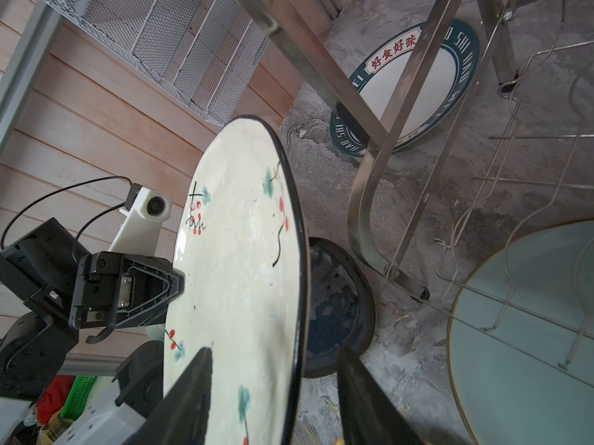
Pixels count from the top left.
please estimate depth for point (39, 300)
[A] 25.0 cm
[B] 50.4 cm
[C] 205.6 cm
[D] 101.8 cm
A
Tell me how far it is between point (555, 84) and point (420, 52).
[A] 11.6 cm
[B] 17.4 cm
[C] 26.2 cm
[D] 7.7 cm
B
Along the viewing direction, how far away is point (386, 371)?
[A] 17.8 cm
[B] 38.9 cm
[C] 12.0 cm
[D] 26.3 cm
D
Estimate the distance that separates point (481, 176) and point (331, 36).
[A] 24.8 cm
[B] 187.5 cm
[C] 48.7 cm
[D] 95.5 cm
C
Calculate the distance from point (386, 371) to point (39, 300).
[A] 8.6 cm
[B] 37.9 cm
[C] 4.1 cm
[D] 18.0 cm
B
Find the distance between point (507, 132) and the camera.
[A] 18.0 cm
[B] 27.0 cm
B
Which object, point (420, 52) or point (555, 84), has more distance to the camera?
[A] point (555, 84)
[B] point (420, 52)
A
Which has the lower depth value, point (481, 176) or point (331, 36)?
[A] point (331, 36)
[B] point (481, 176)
B
